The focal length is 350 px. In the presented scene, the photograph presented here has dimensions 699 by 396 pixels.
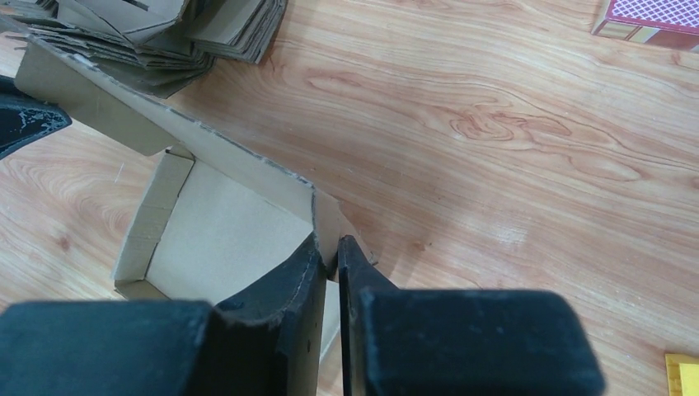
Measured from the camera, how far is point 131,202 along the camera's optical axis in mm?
351

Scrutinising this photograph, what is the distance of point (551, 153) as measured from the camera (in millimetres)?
250

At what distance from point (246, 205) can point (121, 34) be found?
0.506ft

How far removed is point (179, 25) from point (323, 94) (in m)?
0.129

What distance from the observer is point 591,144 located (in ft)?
0.799

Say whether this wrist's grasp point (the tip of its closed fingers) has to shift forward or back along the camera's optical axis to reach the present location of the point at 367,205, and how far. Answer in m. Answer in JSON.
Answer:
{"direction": "forward", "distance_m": 0.136}

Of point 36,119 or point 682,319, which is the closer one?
point 36,119

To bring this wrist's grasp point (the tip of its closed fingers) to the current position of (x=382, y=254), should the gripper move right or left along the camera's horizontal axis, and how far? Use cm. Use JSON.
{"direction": "right", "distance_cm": 3.5}

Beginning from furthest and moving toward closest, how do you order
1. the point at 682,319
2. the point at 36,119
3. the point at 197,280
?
the point at 197,280
the point at 682,319
the point at 36,119

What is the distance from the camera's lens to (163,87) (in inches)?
11.57

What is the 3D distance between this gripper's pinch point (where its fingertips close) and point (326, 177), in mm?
151

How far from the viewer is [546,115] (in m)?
0.252

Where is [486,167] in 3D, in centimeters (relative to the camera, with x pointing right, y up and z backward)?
(10.5, 2.1, -26.2)

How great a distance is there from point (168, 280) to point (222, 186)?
106mm

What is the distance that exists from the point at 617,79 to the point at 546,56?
48 millimetres

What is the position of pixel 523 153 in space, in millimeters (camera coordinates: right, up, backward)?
(128, 30, -255)

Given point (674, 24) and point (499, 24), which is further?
point (499, 24)

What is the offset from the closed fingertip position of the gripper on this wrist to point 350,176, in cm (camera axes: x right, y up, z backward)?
(1.0, 3.3, -14.1)

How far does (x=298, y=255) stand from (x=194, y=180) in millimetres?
250

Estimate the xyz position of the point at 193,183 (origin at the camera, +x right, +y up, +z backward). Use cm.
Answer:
(-14.2, 1.1, -32.7)

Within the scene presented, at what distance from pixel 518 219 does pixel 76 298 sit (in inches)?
17.03

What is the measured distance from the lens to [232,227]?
31.4 centimetres

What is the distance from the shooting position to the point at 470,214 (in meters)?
0.264

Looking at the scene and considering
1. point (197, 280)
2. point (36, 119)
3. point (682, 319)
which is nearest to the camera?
point (36, 119)

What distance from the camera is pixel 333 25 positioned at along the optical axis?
11.73 inches

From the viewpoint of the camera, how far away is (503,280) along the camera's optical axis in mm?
256
